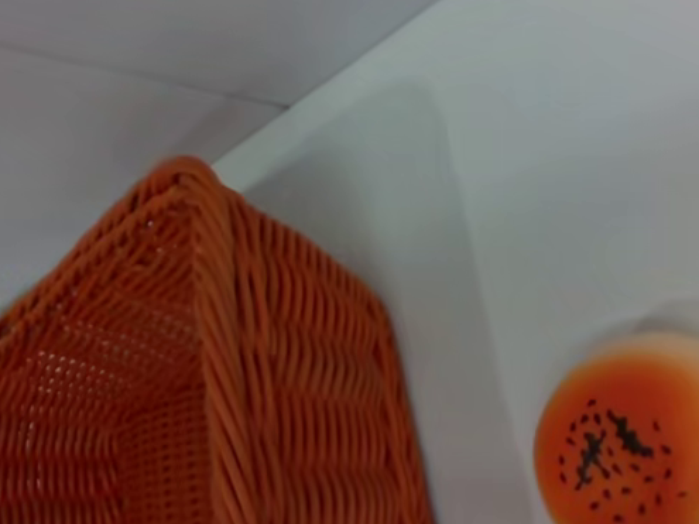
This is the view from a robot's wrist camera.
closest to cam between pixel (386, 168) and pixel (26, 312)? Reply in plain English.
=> Looks like pixel (386, 168).
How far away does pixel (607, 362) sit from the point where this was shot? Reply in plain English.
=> 0.229 m or so.
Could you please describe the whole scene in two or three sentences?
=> A woven container with an open top stands on the left of a plain, pale surface and casts a soft shadow. At the lower right, partly cut off by the edge of the photo, is a rounded item that looks like a bun with dark seeds on top.
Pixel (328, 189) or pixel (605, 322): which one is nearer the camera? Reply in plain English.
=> The closer one is pixel (605, 322).
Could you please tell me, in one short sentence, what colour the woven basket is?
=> The woven basket is reddish-orange.
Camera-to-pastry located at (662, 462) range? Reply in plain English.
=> Its depth is about 0.208 m.
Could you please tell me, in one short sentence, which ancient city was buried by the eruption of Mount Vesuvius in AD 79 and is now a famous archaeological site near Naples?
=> The city was Pompeii.
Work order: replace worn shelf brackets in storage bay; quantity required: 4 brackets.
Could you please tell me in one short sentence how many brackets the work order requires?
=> The work order requires 4 brackets.
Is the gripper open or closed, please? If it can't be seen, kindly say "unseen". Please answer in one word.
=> Unseen
